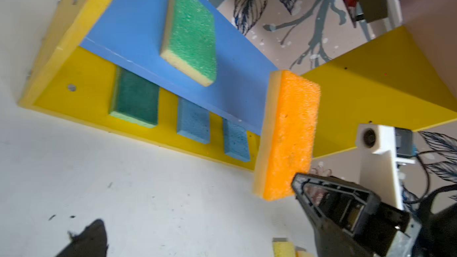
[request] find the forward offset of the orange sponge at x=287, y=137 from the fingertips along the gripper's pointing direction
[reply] 12.0 centimeters.
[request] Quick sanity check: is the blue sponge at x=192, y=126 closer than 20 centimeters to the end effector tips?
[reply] Nope.
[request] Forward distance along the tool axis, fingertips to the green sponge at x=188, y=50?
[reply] 18.1 centimeters.
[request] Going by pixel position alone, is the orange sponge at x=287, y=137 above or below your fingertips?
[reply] Above.
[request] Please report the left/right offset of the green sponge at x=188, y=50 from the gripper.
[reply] 2.1 centimeters to the left.
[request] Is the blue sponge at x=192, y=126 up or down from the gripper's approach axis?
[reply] Down.
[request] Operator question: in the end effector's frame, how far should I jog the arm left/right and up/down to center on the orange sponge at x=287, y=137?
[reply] 7.9 centimeters to the right, 4.2 centimeters down.
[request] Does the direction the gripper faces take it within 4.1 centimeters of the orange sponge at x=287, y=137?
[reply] Nope.
